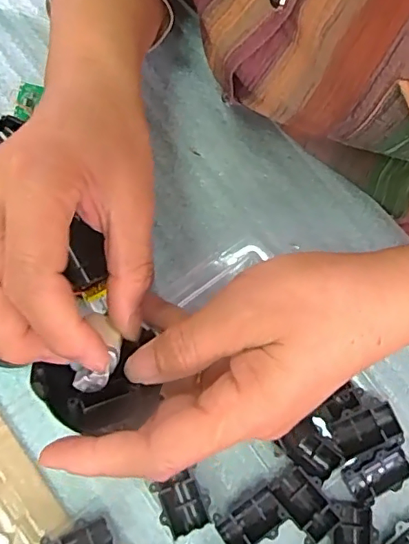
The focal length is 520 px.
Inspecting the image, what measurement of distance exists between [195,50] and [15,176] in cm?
20.3

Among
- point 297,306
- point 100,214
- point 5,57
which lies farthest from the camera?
point 5,57

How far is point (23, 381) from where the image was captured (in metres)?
0.338

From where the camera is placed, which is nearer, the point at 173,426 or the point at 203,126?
the point at 173,426

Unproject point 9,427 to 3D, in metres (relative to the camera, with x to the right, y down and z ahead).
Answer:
(-0.116, 0.093, 0.333)

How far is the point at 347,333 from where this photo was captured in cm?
19.8

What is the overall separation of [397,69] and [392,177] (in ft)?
0.415

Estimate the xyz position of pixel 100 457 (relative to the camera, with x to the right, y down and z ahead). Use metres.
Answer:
(-0.038, 0.069, 0.206)

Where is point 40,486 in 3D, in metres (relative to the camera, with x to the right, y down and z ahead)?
(-0.097, 0.127, 0.330)

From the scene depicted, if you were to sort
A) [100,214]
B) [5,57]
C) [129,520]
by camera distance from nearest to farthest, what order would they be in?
1. [100,214]
2. [129,520]
3. [5,57]

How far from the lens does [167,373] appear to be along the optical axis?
22.1 cm

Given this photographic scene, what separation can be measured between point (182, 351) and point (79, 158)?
3.46 inches

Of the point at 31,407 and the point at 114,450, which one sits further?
the point at 31,407

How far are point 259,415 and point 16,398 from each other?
0.193 m

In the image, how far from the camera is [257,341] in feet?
0.659

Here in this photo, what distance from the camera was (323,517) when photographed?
0.988ft

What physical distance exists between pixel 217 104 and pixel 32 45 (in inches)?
5.29

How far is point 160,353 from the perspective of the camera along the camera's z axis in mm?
219

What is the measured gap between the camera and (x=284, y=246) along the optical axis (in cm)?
33.4

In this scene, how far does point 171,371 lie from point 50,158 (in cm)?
9.8

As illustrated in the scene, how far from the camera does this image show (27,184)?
0.196 metres

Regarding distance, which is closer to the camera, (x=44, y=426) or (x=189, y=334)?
(x=189, y=334)

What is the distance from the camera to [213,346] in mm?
207
